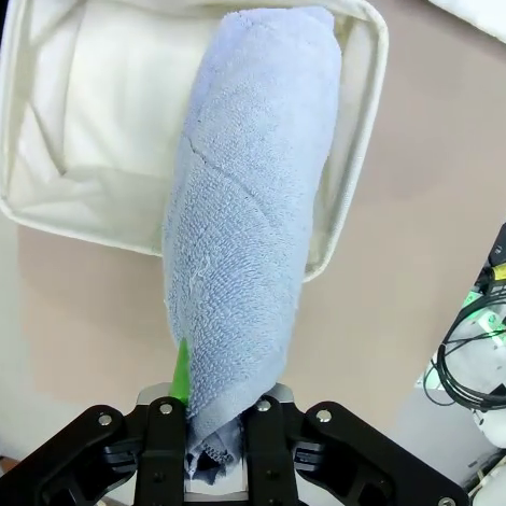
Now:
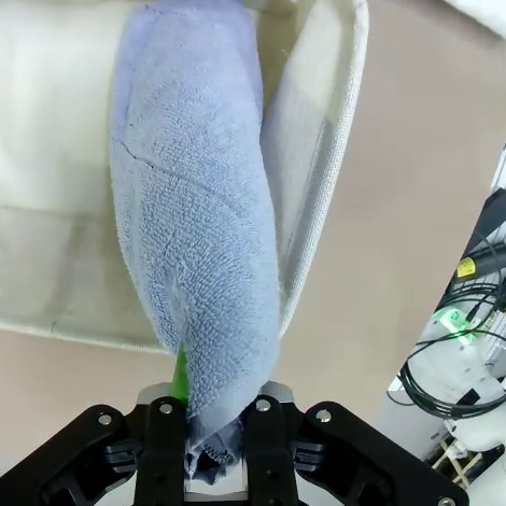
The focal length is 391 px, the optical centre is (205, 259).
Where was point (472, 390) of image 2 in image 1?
[501, 385]
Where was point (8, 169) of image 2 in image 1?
[118, 140]
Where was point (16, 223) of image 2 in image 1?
[122, 182]
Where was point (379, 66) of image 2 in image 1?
[415, 77]
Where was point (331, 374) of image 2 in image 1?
[371, 348]
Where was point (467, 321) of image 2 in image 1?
[503, 324]
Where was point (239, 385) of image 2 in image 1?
moved
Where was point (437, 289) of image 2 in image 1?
[469, 278]
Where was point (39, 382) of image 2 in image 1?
[115, 329]
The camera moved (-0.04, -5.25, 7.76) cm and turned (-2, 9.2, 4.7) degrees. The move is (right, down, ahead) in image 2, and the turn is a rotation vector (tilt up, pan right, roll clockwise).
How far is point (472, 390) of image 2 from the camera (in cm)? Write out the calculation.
Same point in image 1: (501, 385)
Lens distortion: too large to triangulate
Depth ≈ 48.3 cm
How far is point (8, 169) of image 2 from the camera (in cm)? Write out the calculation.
Same point in image 1: (118, 140)
Lens distortion: too large to triangulate
Depth ≈ 28.2 cm
